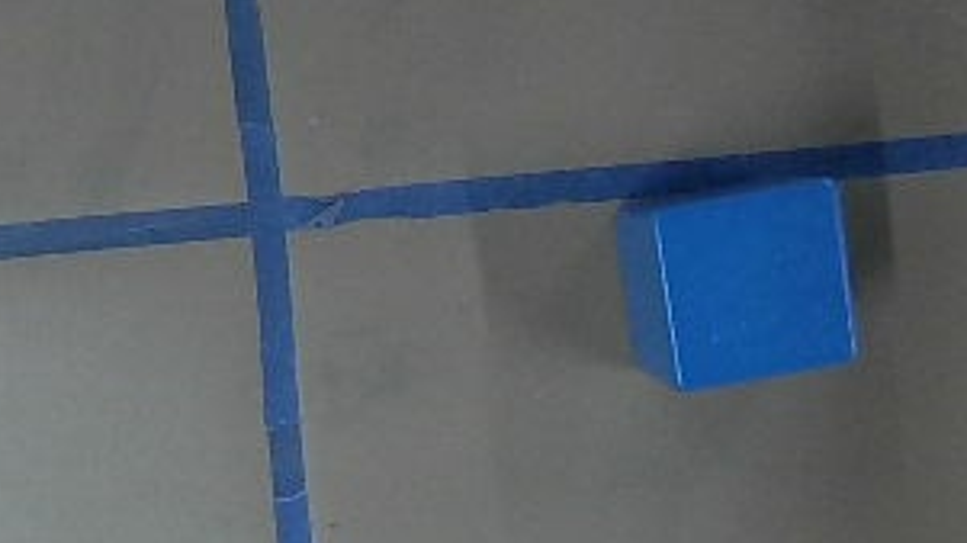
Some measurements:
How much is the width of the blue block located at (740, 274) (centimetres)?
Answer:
Around 6 centimetres.
